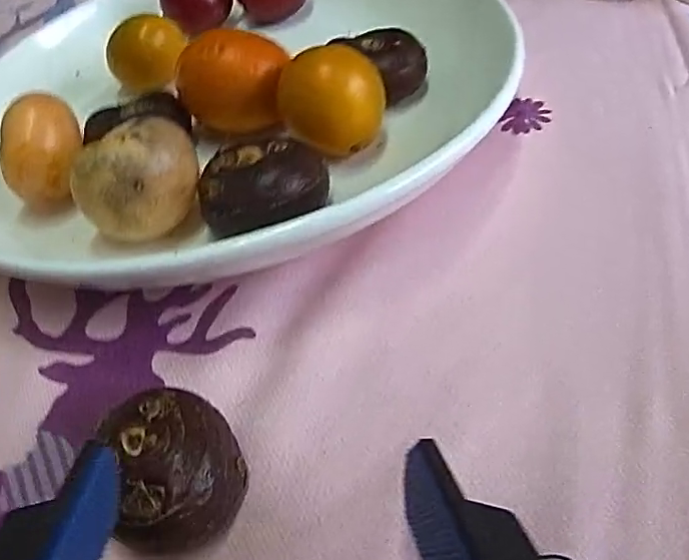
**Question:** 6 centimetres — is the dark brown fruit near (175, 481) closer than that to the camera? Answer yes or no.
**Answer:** no

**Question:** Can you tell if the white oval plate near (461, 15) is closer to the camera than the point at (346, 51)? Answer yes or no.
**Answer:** no

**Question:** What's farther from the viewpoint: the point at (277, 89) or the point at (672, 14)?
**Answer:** the point at (672, 14)

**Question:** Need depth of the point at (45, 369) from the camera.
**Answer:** 18.0 centimetres

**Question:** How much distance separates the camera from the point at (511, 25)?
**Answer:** 22.1 centimetres

